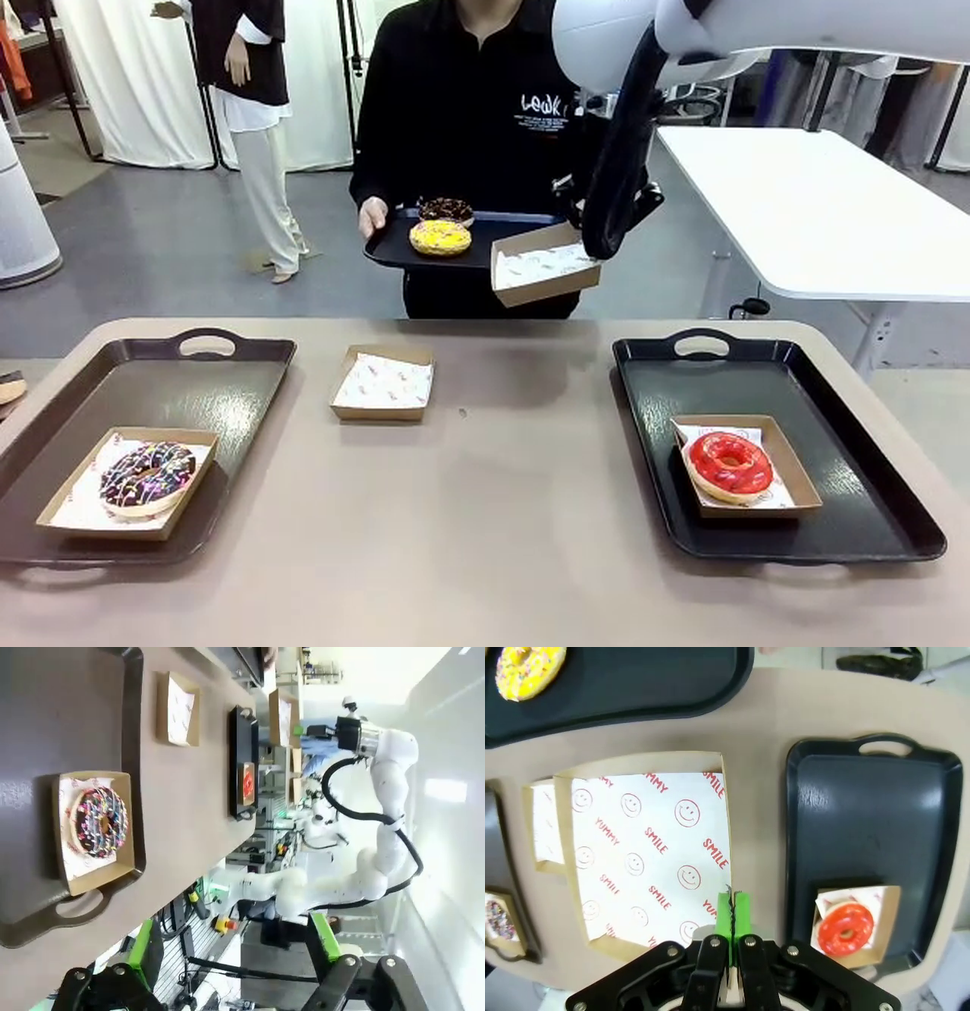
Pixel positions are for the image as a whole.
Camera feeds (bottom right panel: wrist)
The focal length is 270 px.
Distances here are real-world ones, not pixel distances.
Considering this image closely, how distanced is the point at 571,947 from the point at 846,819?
0.543 m

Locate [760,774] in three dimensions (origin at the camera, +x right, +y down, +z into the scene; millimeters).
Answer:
(42, -78, 349)

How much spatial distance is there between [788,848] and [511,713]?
473 millimetres

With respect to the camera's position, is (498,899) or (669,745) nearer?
(669,745)

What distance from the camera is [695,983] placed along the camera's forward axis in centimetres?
7.9

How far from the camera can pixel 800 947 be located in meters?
0.099

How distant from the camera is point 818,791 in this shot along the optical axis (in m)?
0.345

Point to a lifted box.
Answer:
(644, 851)

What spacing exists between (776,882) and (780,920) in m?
0.065

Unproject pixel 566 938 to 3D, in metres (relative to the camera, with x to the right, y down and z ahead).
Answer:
(-0.318, 0.204, 0.448)

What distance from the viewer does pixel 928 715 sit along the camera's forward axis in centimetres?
30.8

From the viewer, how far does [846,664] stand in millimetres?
921

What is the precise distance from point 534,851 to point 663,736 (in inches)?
11.71

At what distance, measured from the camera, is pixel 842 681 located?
1.012 feet

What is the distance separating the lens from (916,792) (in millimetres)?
337

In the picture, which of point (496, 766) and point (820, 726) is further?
point (496, 766)

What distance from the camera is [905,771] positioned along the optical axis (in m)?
0.331
